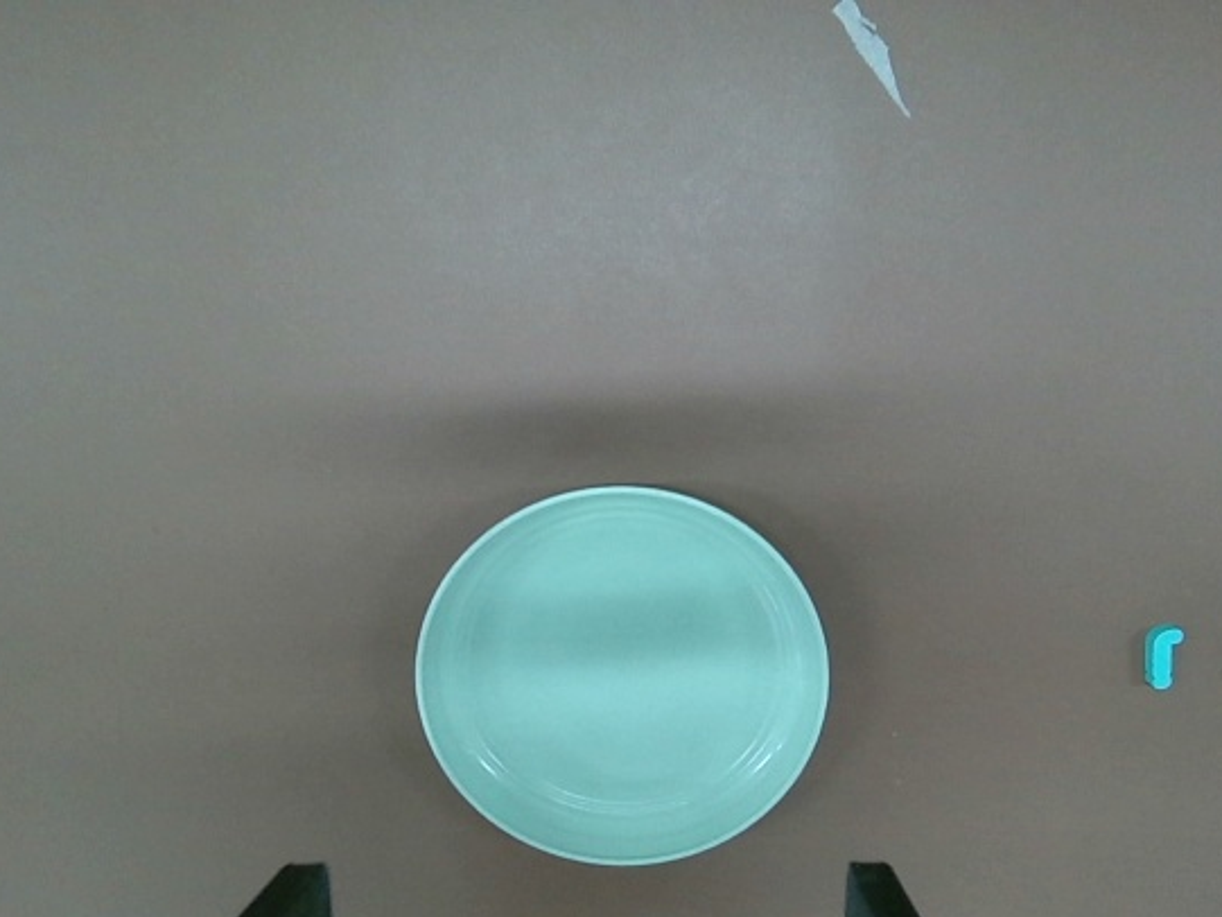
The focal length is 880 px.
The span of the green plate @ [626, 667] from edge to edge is 19.7 cm.
